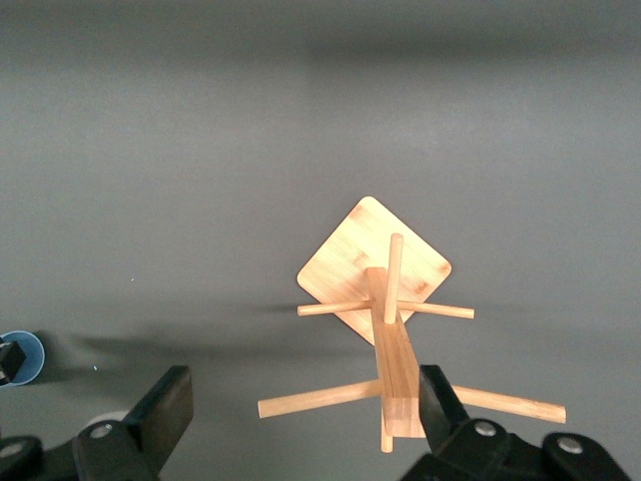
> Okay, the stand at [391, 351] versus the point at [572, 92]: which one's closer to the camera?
the stand at [391, 351]
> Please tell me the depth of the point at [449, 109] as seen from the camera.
51.9 cm
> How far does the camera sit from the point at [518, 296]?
54.9 cm
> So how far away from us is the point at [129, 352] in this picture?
60.1 cm
